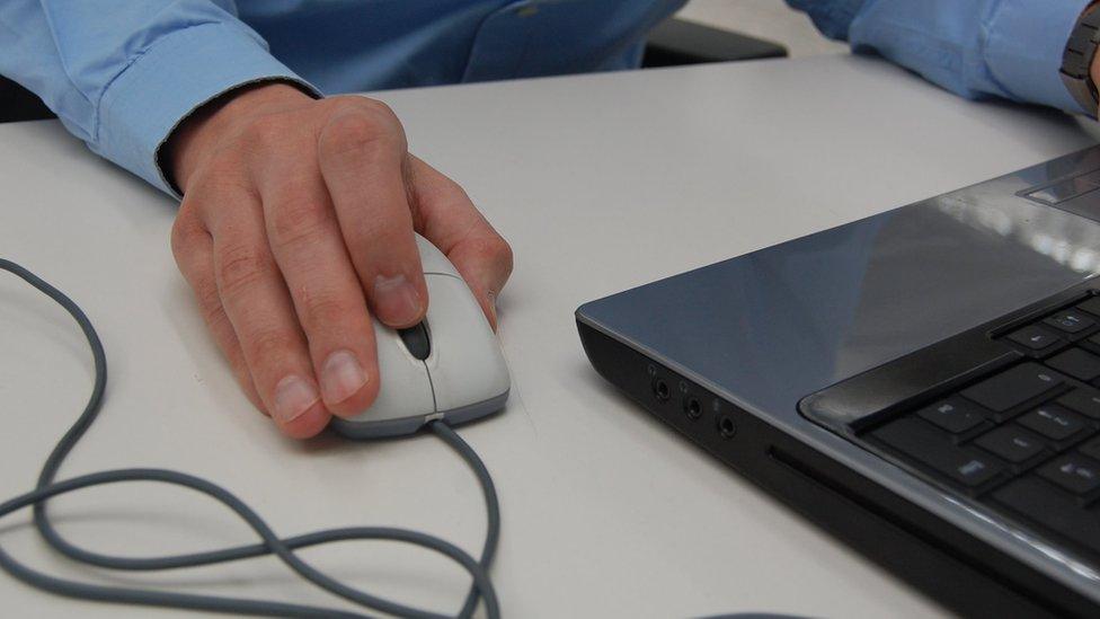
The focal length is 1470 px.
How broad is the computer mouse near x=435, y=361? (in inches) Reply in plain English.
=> The physical width of the computer mouse near x=435, y=361 comes out to 2.2 inches.
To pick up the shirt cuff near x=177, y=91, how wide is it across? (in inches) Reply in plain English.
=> Width-wise, the shirt cuff near x=177, y=91 comes in at 2.7 inches.
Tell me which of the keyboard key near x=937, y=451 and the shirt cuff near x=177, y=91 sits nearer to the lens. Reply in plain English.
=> Between the shirt cuff near x=177, y=91 and the keyboard key near x=937, y=451, the nearer to the camera turns out to be the keyboard key.
